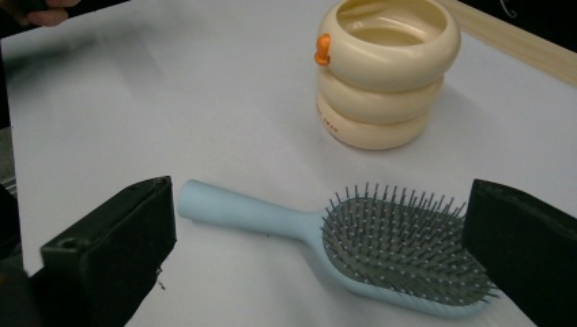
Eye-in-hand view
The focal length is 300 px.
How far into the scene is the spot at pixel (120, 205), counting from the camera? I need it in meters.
I'd say 0.070 meters.
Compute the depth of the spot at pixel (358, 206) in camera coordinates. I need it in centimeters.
Approximately 20.9 centimeters.
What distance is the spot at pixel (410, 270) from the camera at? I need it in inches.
7.2 inches or so.
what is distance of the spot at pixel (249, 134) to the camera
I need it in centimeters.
I'd estimate 28.8 centimeters.
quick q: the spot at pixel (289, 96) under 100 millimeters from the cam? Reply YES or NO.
NO
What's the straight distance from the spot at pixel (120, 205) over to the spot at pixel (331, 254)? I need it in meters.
Around 0.148 meters.
